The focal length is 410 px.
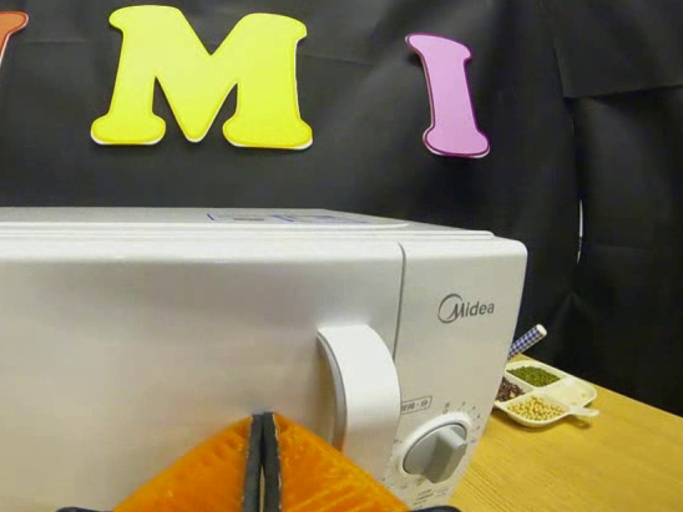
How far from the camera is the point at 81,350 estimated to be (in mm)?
102

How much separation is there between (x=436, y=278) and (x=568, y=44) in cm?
106.4

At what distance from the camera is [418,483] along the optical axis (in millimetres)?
173

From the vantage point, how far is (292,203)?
1.925 feet

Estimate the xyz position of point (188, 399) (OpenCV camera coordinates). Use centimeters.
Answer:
(-4.9, 5.6, 11.9)

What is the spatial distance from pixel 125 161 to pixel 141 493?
528mm

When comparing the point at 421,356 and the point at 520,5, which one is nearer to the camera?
the point at 421,356

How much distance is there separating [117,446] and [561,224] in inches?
37.37

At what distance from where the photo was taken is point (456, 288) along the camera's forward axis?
155 millimetres

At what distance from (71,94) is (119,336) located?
1.779 ft

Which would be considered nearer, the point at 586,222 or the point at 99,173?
the point at 99,173

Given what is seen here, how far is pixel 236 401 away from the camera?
12.7cm

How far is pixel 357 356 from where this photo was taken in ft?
0.420

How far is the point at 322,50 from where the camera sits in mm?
598

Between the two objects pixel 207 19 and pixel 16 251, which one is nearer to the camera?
pixel 16 251

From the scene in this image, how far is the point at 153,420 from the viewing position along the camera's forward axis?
0.115 m

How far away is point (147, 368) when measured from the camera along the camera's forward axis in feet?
0.368

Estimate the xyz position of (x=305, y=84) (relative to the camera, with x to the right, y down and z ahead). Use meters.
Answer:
(-0.048, -0.315, 0.589)

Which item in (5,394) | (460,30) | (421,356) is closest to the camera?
(5,394)

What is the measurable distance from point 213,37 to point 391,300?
0.602 meters

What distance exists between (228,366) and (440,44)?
2.629ft

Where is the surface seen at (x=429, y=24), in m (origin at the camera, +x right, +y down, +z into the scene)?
(0.206, -0.532, 0.682)

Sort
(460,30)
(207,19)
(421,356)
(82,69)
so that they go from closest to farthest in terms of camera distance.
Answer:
(421,356) < (82,69) < (207,19) < (460,30)
